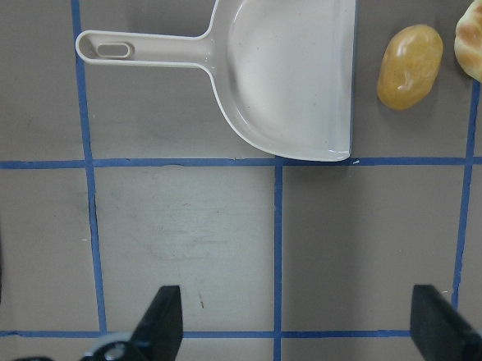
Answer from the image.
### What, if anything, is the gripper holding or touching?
The gripper does not appear to be holding anything.

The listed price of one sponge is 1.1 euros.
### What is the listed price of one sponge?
The listed price of one sponge is 1.1 euros.

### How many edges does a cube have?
Twelve edges.

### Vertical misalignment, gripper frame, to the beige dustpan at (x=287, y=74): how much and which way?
0.12 metres up

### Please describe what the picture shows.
The picture shows a white dustpan and two yellowish, rounded objects on a grey surface marked with blue lines, with dark gripper fingers at the lower edge.

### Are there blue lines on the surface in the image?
Yes, there are.

